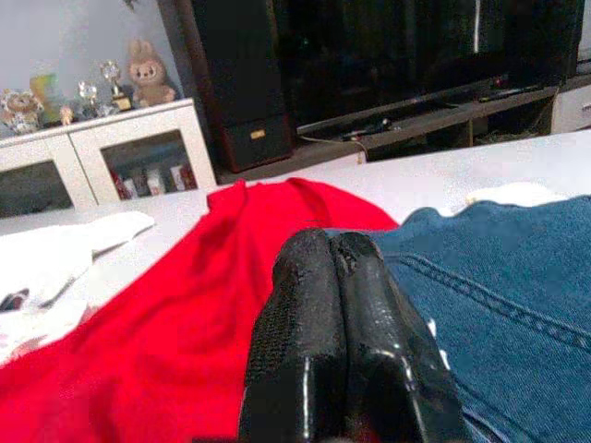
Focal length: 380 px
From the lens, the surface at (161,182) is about 1.26 m away.
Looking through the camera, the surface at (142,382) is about 0.25 m away.
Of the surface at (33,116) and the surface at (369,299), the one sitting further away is the surface at (33,116).
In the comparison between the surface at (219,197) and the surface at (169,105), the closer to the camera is the surface at (219,197).
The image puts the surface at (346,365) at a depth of 0.06 m.
